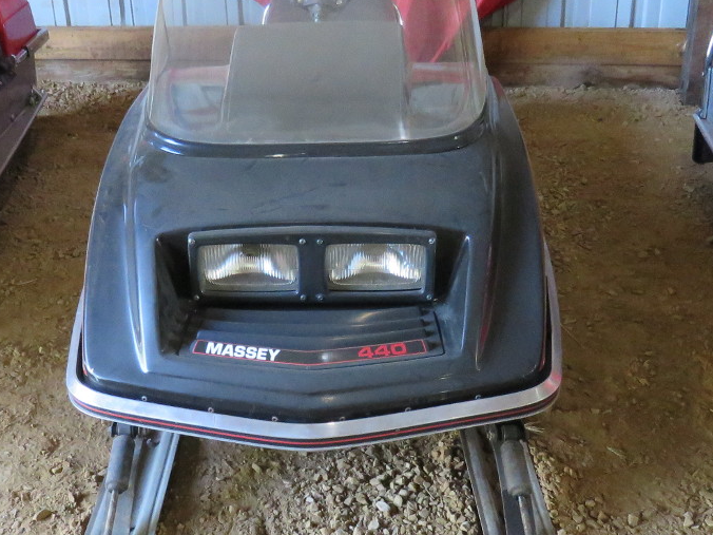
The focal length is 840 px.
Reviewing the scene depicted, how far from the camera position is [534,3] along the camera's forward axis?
4827 millimetres

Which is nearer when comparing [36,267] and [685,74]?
[36,267]

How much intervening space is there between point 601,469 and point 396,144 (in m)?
0.99

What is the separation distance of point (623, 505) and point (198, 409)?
1.09 meters

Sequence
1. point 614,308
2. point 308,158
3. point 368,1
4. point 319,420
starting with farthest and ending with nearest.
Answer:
point 614,308 → point 368,1 → point 308,158 → point 319,420

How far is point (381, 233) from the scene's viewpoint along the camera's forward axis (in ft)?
6.08

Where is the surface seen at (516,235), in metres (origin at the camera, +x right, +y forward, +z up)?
(0.37, 1.99, 0.07)

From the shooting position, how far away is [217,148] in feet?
6.72

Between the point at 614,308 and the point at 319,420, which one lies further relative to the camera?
the point at 614,308

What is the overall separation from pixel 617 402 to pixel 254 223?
123 cm

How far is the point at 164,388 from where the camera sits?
1733 mm

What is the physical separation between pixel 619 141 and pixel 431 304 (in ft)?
8.67

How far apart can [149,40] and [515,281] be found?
3745 mm

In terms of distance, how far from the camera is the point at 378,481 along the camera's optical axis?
7.06ft

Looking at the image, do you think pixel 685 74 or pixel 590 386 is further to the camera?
pixel 685 74

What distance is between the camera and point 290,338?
5.92 ft

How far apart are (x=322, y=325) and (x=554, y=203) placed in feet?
6.62

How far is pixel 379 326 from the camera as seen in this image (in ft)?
6.06

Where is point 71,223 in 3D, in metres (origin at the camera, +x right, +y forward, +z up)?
(-1.20, 3.49, 0.19)

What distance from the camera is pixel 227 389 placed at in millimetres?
1719

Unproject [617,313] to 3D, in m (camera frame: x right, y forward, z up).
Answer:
(0.87, 2.87, -0.16)

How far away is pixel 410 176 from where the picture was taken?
1.97 meters

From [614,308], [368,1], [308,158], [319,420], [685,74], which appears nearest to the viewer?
[319,420]
